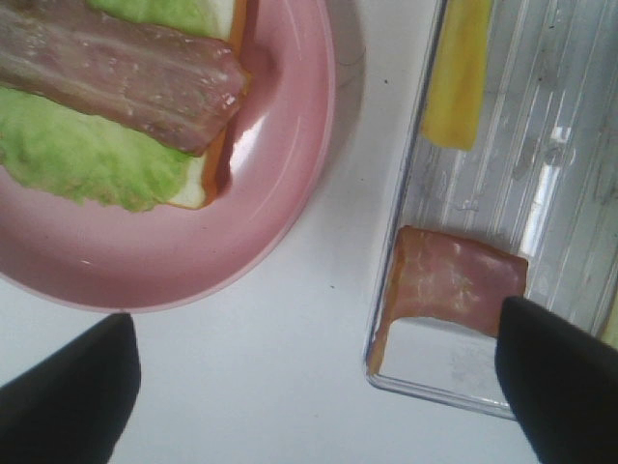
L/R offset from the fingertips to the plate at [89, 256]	Left by 0.105 m
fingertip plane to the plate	0.115 m
